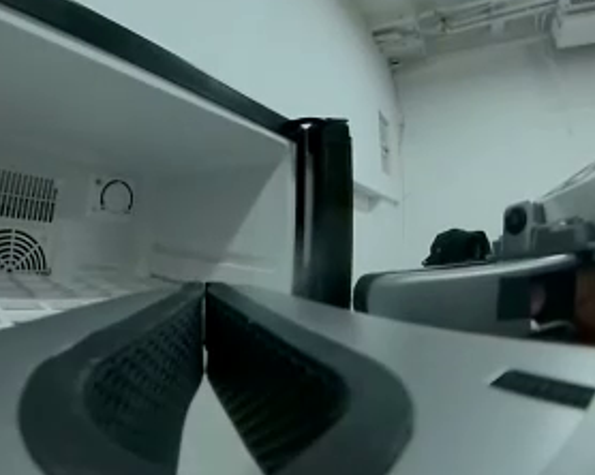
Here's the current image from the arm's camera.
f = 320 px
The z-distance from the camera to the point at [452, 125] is 3288 millimeters.
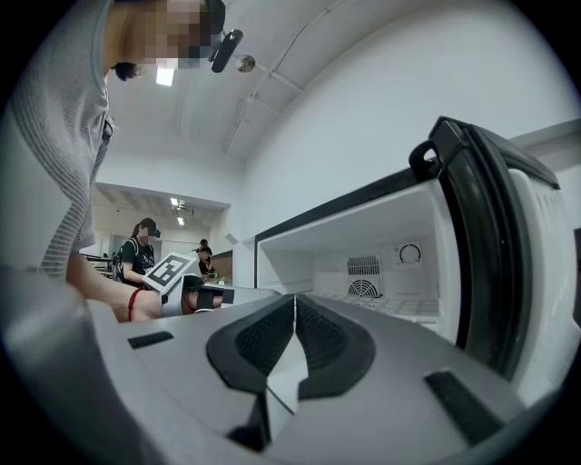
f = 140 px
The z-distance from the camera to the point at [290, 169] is 1171 millimeters.
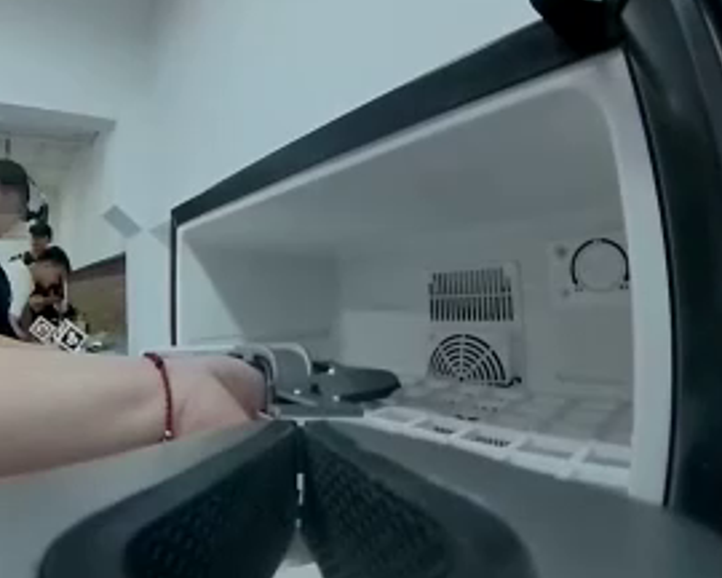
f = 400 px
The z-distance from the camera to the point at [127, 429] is 171 millimeters.
